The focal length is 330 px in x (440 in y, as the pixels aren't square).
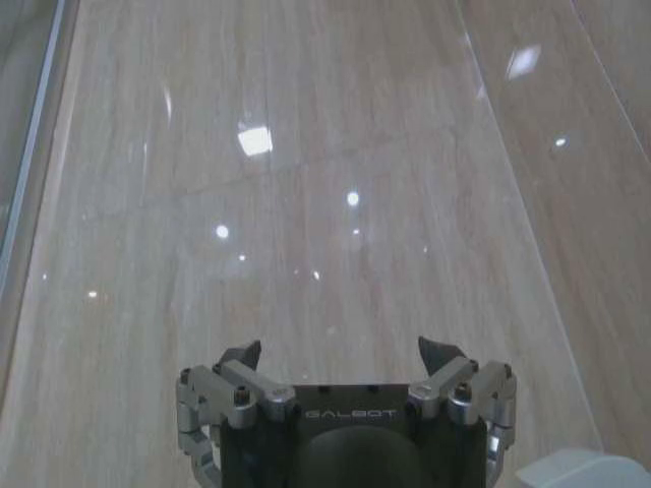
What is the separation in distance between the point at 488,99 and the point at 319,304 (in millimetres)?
456

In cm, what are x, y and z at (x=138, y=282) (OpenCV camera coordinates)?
(-35.7, 4.3, 59.8)

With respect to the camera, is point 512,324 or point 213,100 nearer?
point 512,324

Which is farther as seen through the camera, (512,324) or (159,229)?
(159,229)

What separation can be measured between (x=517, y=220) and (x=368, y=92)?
1.161 feet

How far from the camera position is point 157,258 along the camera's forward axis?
0.615 meters

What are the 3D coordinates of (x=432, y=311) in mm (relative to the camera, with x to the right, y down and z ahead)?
(160, 71, 513)

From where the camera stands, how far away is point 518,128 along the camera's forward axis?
1.809 ft

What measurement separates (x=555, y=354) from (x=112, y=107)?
1015 millimetres

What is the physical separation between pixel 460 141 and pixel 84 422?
29.50 inches

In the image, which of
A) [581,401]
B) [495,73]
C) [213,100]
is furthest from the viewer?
[213,100]

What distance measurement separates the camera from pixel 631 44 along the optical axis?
32.8 cm

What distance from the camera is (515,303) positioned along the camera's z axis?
19.70 inches

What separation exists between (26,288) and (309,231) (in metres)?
0.562

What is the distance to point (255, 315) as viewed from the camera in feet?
1.793

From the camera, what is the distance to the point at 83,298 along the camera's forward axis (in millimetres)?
598

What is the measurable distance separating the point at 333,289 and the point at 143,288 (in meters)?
0.350

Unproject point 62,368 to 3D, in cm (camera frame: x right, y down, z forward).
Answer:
(-46.2, 15.1, 54.8)

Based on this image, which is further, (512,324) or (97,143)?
(97,143)

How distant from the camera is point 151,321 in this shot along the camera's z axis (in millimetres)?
562

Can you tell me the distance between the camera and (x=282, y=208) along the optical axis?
0.626 metres

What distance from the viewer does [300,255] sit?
0.582m

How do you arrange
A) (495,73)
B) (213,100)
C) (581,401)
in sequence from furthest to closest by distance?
(213,100), (495,73), (581,401)
